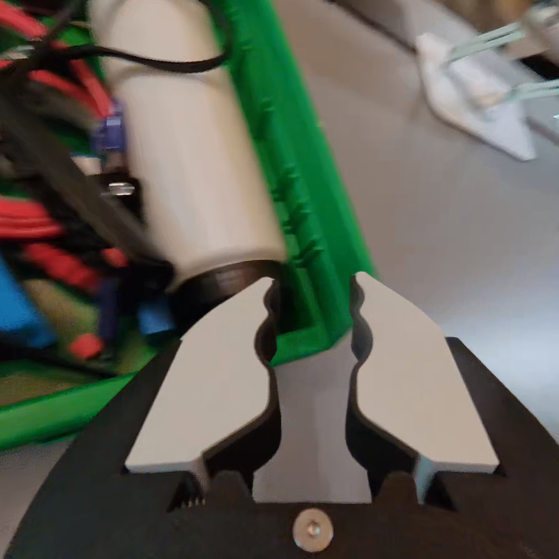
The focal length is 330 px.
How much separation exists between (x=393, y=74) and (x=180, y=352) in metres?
0.485

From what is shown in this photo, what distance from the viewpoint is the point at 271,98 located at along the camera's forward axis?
0.213 meters

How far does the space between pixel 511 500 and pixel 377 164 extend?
0.355 metres

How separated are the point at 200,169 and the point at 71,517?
157 millimetres

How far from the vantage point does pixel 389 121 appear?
396mm

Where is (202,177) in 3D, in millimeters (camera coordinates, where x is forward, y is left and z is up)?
(180, 38, 51)

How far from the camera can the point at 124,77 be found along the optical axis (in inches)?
7.93

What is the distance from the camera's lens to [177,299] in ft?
0.586

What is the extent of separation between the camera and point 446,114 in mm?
447

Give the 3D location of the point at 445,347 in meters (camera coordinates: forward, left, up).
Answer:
(0.084, -0.046, -0.019)

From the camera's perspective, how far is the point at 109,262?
170mm

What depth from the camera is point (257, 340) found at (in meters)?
0.094

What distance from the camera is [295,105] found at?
0.631 feet

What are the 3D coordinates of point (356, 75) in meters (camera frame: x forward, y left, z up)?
(0.403, -0.094, 0.239)

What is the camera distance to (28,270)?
0.198 metres

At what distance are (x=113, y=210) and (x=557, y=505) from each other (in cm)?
16.7
